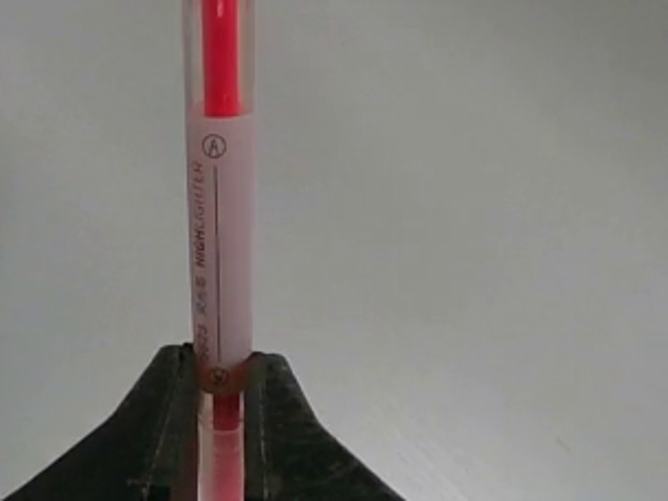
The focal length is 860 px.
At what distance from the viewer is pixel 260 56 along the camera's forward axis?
47.8 cm

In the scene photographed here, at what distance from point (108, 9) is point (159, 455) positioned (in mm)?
416

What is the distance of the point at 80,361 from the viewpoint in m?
0.401

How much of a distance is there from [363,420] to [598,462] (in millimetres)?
125

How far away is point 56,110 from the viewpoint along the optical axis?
438 millimetres

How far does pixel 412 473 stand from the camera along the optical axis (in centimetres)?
42.2

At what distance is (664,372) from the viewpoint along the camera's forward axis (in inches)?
18.62

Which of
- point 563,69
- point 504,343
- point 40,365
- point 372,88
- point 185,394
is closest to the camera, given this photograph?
point 185,394

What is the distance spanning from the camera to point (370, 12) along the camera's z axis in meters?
0.505

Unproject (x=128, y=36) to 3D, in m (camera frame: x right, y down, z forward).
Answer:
(-0.112, -0.116, 0.462)

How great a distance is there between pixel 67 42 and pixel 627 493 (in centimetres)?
37.4

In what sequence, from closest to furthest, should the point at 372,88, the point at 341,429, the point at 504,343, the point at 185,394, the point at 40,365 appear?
the point at 185,394 → the point at 40,365 → the point at 341,429 → the point at 504,343 → the point at 372,88

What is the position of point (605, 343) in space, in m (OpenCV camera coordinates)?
(0.144, 0.050, 0.470)

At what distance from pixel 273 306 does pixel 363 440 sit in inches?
3.14

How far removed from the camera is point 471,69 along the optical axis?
50.9cm

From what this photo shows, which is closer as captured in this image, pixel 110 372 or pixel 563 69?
pixel 110 372

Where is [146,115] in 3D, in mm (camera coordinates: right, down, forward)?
(-100, -71, 450)

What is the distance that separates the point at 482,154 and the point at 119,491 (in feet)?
1.402

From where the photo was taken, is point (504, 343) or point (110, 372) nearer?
point (110, 372)

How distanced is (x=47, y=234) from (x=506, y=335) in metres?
0.241

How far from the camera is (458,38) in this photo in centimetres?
51.4

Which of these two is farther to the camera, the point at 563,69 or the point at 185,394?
the point at 563,69

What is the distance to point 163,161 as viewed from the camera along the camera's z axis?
1.456 feet
